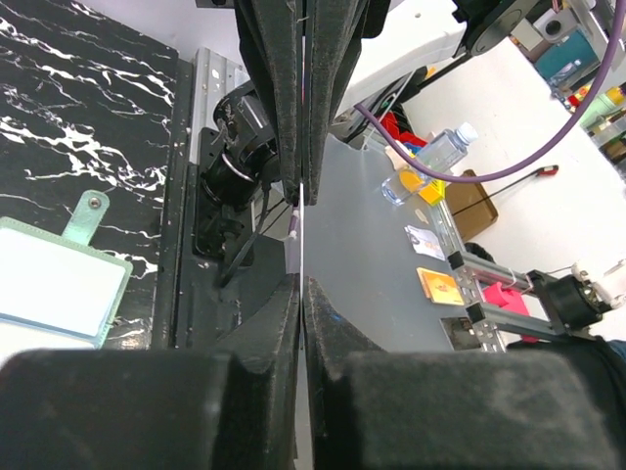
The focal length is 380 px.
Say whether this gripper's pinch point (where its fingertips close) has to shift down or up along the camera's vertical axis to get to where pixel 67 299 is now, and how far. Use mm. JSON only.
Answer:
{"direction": "down", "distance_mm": 29}

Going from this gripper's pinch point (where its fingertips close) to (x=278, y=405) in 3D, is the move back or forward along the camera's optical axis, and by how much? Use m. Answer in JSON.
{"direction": "back", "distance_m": 0.098}

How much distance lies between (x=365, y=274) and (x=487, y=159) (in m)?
2.336

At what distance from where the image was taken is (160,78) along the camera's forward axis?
517 mm

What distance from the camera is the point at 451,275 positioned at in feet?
2.292

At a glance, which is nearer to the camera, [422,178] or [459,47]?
[459,47]

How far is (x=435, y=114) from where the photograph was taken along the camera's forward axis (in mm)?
2835

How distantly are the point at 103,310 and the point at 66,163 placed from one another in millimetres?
163

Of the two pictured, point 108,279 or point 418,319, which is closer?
point 108,279

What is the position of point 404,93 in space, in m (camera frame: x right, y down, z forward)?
(0.464, -0.680, 1.796)

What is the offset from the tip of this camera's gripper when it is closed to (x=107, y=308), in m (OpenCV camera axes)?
(-0.159, 0.039, 0.158)

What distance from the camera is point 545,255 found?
7.052ft

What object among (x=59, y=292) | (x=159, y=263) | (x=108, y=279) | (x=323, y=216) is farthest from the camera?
(x=323, y=216)

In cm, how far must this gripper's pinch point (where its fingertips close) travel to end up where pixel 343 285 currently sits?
37.0

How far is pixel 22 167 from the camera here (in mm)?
343

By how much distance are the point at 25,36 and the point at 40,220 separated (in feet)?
0.805

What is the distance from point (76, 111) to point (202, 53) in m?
0.268

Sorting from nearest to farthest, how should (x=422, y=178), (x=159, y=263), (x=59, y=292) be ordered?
1. (x=59, y=292)
2. (x=159, y=263)
3. (x=422, y=178)

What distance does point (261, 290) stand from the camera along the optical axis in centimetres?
42.7

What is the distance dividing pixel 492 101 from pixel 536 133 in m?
0.380

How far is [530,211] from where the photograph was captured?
2.212 metres

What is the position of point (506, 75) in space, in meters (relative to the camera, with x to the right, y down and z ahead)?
(1.322, -1.070, 2.500)

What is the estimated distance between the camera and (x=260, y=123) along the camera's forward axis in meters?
0.363

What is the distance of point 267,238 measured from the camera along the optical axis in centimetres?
47.5

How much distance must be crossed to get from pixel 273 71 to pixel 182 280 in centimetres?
30.2

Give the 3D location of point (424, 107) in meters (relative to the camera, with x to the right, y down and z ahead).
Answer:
(0.902, -0.999, 2.911)
